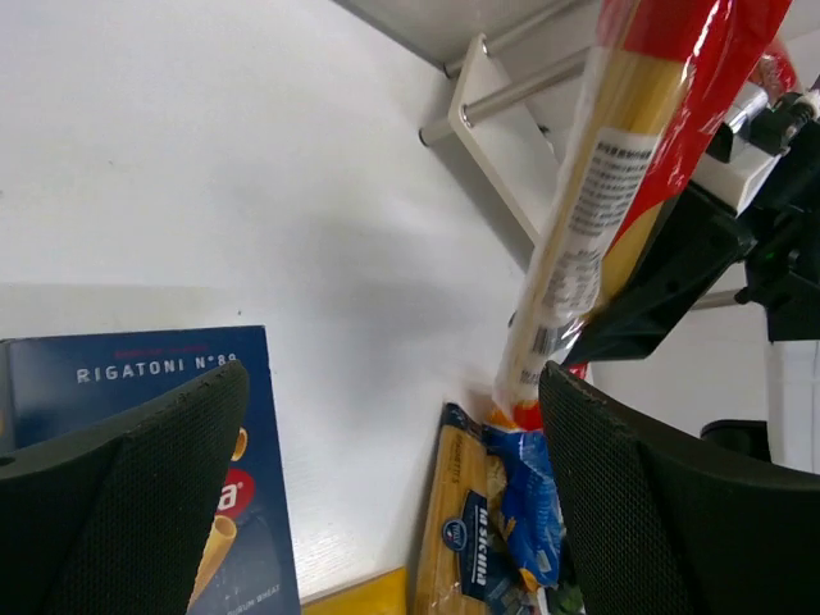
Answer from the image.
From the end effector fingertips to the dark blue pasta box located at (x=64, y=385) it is seventeen centimetres.
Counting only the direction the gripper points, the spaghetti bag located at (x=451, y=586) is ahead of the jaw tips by two centimetres.
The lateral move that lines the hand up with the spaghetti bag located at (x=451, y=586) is four centimetres right.
